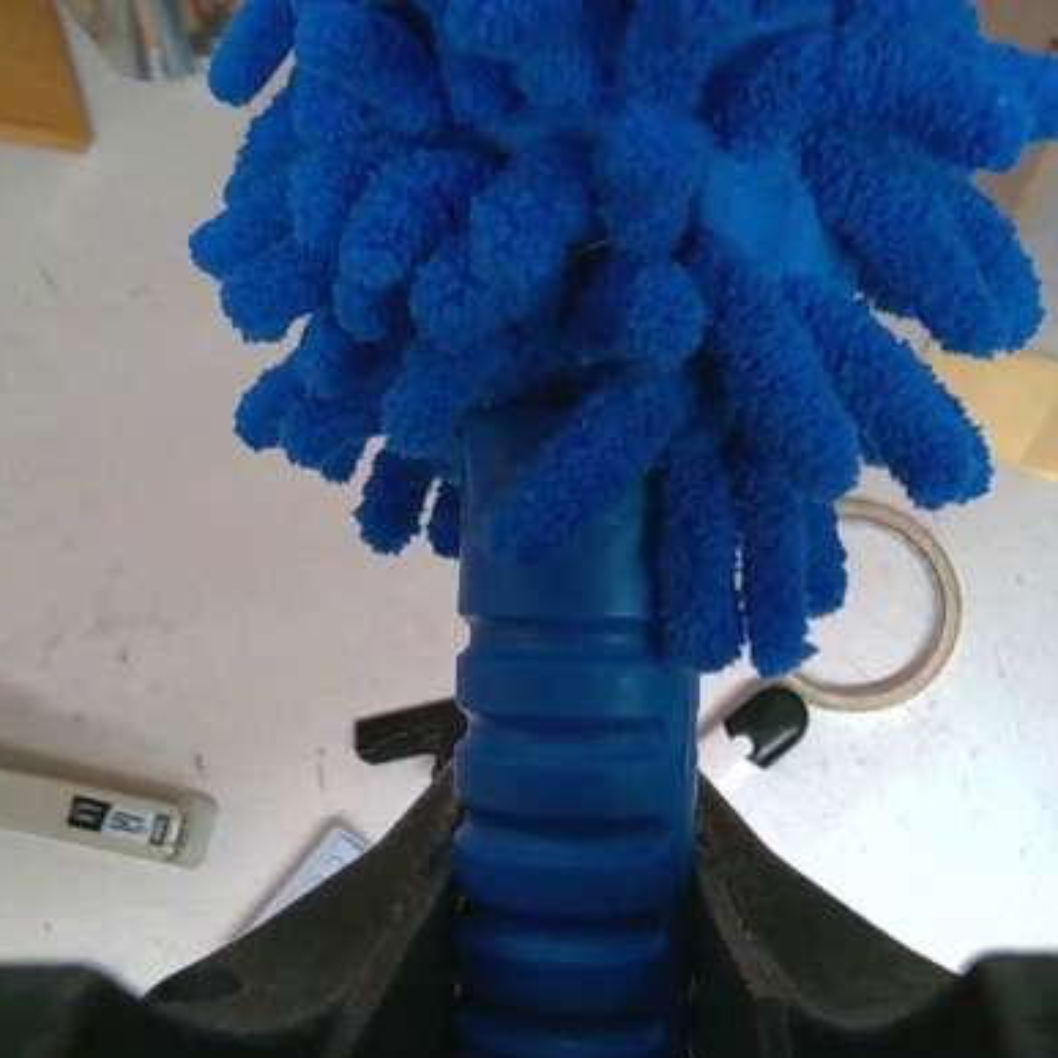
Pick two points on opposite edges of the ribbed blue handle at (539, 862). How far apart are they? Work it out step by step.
Actual span ≈ 2.4 cm
Endpoints: (457, 861), (692, 865)
Apparent span = √((692 − 457)² + (865 − 861)²) = 235 px
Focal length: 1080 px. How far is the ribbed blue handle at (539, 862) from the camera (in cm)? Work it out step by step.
Depth = focal length × actual span / apparent span = 1080 × 2.4 / 235 = 11.0 cm
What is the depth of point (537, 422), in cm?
10.2
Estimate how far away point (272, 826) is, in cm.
47.3
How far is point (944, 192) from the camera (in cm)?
9.7
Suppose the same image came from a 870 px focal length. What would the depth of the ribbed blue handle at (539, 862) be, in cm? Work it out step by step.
Depth = focal length × actual span / apparent span = 870 × 2.4 / 235 = 8.9 cm
